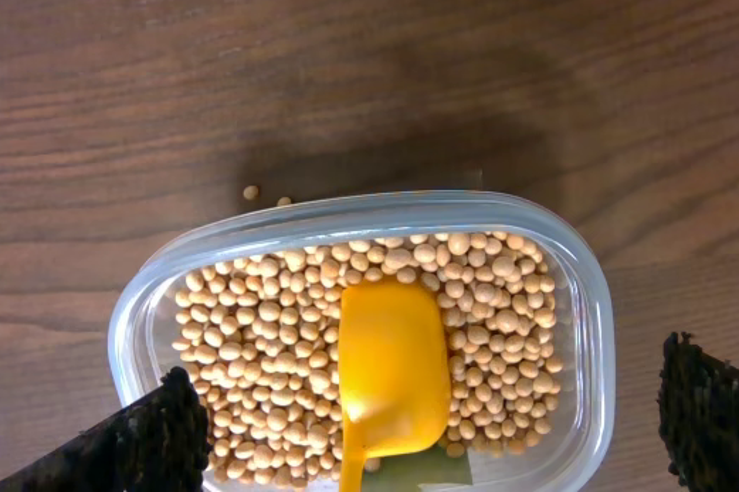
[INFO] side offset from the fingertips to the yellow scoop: left by 0.6 centimeters
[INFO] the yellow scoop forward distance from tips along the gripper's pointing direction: 4.6 centimeters
